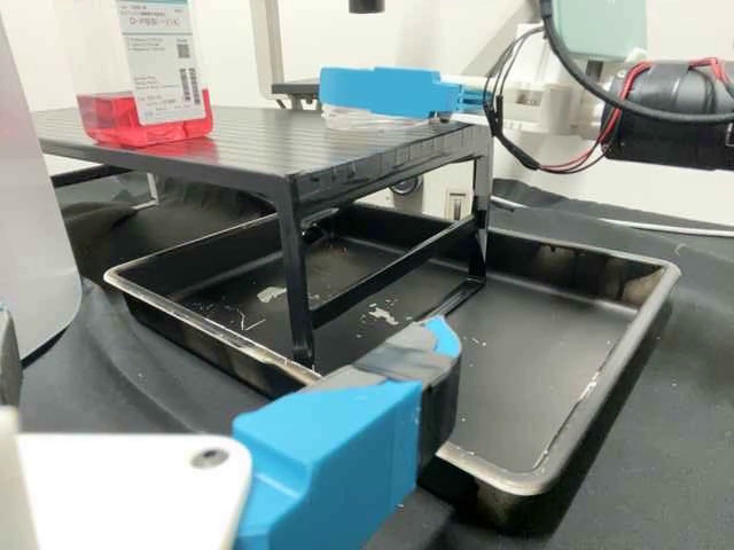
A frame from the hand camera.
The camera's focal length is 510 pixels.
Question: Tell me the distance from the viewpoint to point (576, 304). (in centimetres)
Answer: 42.4

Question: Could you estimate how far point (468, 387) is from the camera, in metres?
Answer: 0.331

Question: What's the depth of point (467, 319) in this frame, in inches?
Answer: 16.1

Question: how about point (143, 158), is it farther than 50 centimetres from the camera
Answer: no

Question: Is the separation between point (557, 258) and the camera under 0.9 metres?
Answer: yes

